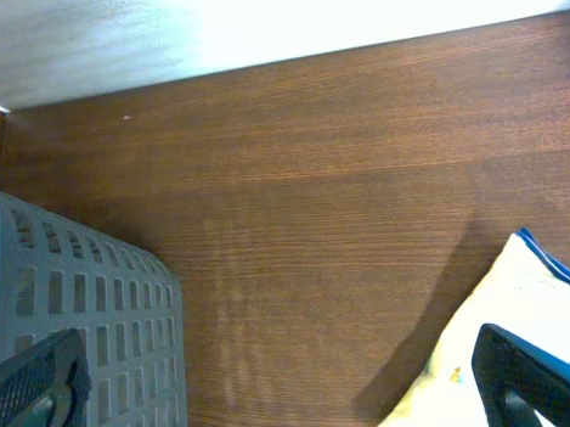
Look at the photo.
tcp to the grey slotted basket located at <84, 282> along the approach axis, how far
[centimetres] Answer in a sentence.
That'd be 16.3 centimetres.
The grey slotted basket located at <84, 282> is to the right of the end effector, true? Reply YES or NO.
NO
